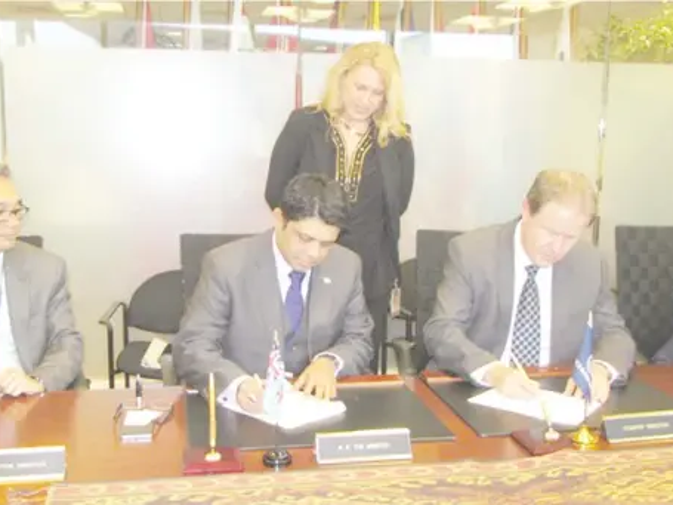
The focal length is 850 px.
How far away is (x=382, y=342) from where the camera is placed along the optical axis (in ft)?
11.1

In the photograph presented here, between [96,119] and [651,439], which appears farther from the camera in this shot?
[96,119]

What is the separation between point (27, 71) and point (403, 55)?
183cm

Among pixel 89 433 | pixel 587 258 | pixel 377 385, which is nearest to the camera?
pixel 89 433

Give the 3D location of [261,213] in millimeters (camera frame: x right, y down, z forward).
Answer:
(-377, -192, 4242)

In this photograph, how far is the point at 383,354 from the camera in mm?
3498

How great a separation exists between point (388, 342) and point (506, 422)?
4.21 feet

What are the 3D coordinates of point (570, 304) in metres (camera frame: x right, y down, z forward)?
(0.67, 0.15, 2.49)

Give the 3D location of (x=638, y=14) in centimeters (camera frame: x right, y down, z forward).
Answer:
(160, -126, 459)

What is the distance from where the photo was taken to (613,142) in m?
4.62

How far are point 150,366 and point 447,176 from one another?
207 centimetres

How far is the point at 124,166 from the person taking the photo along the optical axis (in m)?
4.10

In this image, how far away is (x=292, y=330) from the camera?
241 centimetres

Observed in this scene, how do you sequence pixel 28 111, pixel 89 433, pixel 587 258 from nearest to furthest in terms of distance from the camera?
pixel 89 433
pixel 587 258
pixel 28 111

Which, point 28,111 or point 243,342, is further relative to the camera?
point 28,111

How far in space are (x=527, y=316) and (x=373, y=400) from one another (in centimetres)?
69

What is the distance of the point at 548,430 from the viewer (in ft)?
5.99

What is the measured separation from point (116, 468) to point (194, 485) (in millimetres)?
178

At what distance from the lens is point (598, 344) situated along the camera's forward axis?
243 centimetres

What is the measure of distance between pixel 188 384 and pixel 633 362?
121 centimetres

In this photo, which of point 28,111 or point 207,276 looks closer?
point 207,276

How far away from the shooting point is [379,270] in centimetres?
331

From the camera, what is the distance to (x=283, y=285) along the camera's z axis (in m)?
2.42
